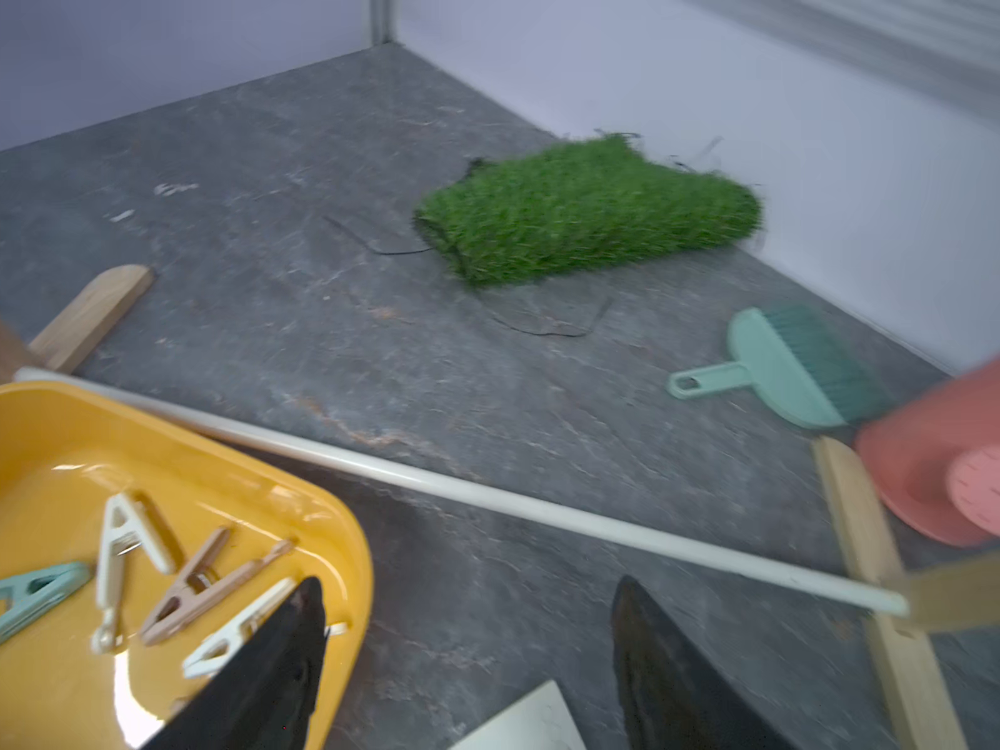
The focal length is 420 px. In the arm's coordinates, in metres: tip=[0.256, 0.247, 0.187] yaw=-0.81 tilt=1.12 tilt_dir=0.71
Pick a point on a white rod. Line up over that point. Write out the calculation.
White rod: at (350, 462)
Where the gripper would land: (435, 667)
Offset right in the picture ≈ -0.061 m
Offset up in the picture ≈ 0.103 m
Picture right, in the arm's axes = (cos(yaw), sin(yaw)) = (cos(-0.81), sin(-0.81)) = (0.689, -0.724)
Picture up, in the arm's axes = (-sin(yaw), cos(yaw)) = (0.724, 0.689)
Move = offset right × picture right + offset up × picture up = -0.061 × (0.689, -0.724) + 0.103 × (0.724, 0.689) = (0.033, 0.115) m
Target = tip + move = (0.256, 0.247) + (0.033, 0.115) = (0.289, 0.362) m
Length of the move = √(0.033² + 0.115²) = 0.120 m
Lined up to begin with (within 0.02 m)? 0.120 ≥ 0.02, so no
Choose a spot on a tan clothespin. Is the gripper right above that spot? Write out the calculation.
Tan clothespin: at (192, 595)
Where the gripper would land: (435, 667)
Offset right in the picture ≈ -0.134 m
Offset up in the picture ≈ 0.028 m
Picture right, in the arm's axes = (cos(yaw), sin(yaw)) = (cos(-0.81), sin(-0.81)) = (0.689, -0.724)
Picture up, in the arm's axes = (-sin(yaw), cos(yaw)) = (0.724, 0.689)
Move = offset right × picture right + offset up × picture up = -0.134 × (0.689, -0.724) + 0.028 × (0.724, 0.689) = (-0.072, 0.116) m
Target = tip + move = (0.256, 0.247) + (-0.072, 0.116) = (0.184, 0.363) m
Length of the move = √((-0.072)² + 0.116²) = 0.137 m
Lined up (within 0.02 m)? 0.137 ≥ 0.02, so no
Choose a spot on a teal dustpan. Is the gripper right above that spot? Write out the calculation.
Teal dustpan: at (800, 370)
Where the gripper would land: (435, 667)
Offset right in the picture ≈ 0.316 m
Offset up in the picture ≈ 0.209 m
Picture right, in the arm's axes = (cos(yaw), sin(yaw)) = (cos(-0.81), sin(-0.81)) = (0.689, -0.724)
Picture up, in the arm's axes = (-sin(yaw), cos(yaw)) = (0.724, 0.689)
Move = offset right × picture right + offset up × picture up = 0.316 × (0.689, -0.724) + 0.209 × (0.724, 0.689) = (0.369, -0.085) m
Target = tip + move = (0.256, 0.247) + (0.369, -0.085) = (0.625, 0.162) m
Length of the move = √(0.369² + (-0.085)²) = 0.379 m
Lined up (within 0.02 m)? 0.379 ≥ 0.02, so no
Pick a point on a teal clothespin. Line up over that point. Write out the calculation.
Teal clothespin: at (34, 592)
Where the gripper would land: (435, 667)
Offset right in the picture ≈ -0.214 m
Offset up in the picture ≈ 0.027 m
Picture right, in the arm's axes = (cos(yaw), sin(yaw)) = (cos(-0.81), sin(-0.81)) = (0.689, -0.724)
Picture up, in the arm's axes = (-sin(yaw), cos(yaw)) = (0.724, 0.689)
Move = offset right × picture right + offset up × picture up = -0.214 × (0.689, -0.724) + 0.027 × (0.724, 0.689) = (-0.128, 0.174) m
Target = tip + move = (0.256, 0.247) + (-0.128, 0.174) = (0.128, 0.421) m
Length of the move = √((-0.128)² + 0.174²) = 0.216 m
Lined up to begin with (within 0.02 m)? 0.216 ≥ 0.02, so no
